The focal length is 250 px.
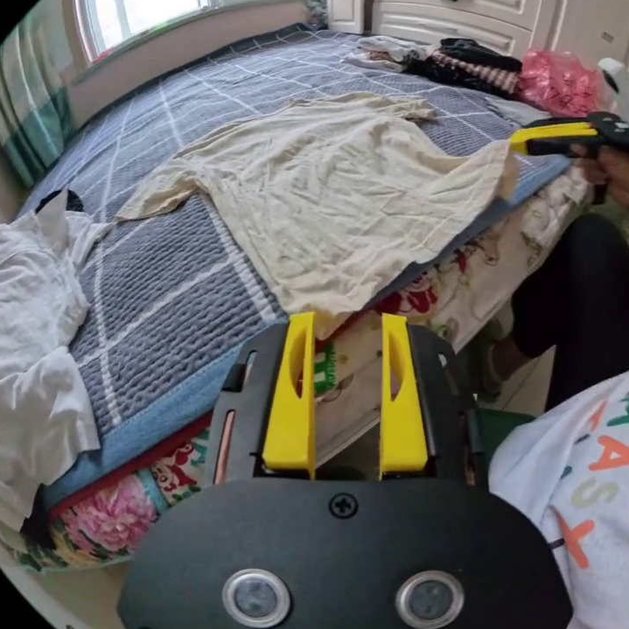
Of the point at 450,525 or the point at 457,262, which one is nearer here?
the point at 450,525

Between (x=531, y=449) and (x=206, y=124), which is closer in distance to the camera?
(x=531, y=449)

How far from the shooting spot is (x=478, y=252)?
0.241 meters

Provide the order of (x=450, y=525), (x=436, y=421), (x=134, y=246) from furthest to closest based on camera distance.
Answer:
(x=134, y=246) > (x=436, y=421) > (x=450, y=525)

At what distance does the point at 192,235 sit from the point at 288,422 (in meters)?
0.277

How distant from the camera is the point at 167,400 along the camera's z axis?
18.8 cm

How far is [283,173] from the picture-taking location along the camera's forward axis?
0.314 metres

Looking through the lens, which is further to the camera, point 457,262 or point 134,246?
point 134,246

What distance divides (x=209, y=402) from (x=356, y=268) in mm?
173

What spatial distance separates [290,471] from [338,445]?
15.4 cm

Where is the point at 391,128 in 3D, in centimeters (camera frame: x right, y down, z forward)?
(12.5, -33.2, 34.8)

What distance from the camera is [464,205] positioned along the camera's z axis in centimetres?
23.6

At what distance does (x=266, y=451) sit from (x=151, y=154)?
64.4cm

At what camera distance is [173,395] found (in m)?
0.189

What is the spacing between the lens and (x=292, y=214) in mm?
264

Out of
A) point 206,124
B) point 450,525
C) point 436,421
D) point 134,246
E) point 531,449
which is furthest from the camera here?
point 206,124

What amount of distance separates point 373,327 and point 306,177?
0.735ft

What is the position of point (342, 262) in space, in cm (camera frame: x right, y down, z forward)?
(2.6, -4.9, 22.7)

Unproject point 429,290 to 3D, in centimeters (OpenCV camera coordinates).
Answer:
(11.2, -2.4, 22.3)

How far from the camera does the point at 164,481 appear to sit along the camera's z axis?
0.171 metres

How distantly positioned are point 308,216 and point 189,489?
295mm

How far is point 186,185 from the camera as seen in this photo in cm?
31.9

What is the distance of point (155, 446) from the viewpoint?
173 millimetres
